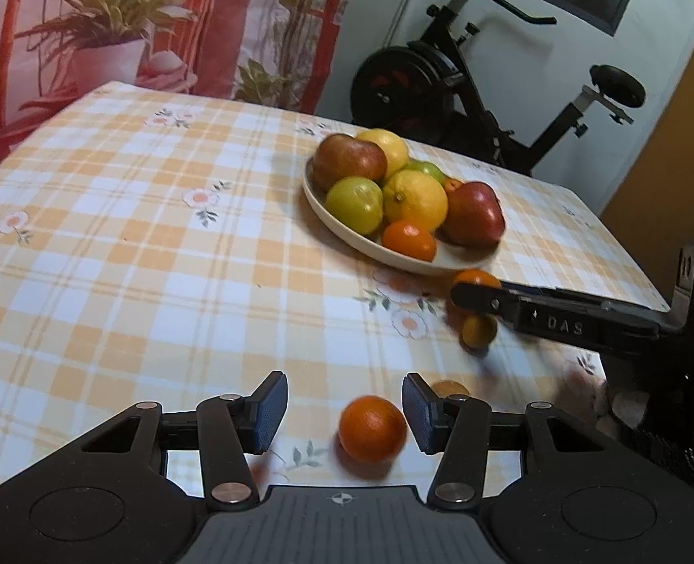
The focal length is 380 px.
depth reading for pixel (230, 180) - 0.33 m.
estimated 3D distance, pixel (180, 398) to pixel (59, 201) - 0.21 m.
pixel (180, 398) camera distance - 0.18 m.
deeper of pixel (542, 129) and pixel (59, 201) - Pixel (542, 129).
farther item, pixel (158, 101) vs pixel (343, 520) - Pixel (158, 101).
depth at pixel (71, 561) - 0.03 m.
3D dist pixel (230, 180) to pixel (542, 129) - 1.44 m.
